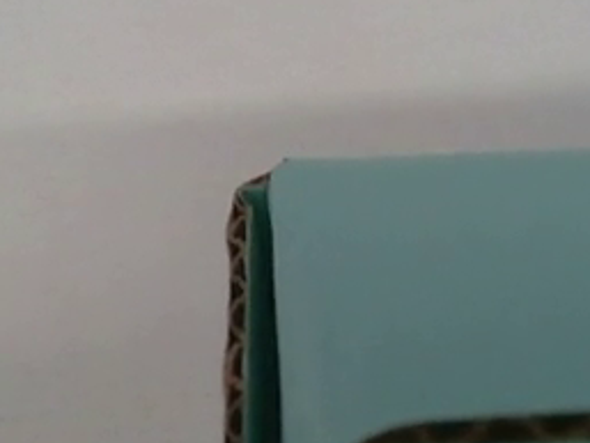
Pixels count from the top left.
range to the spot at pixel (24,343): 15 centimeters
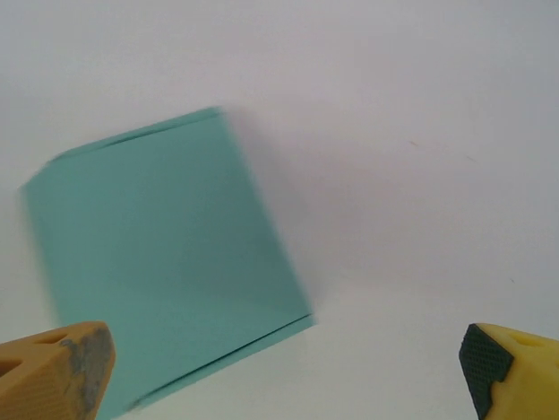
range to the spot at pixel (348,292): 25 centimeters
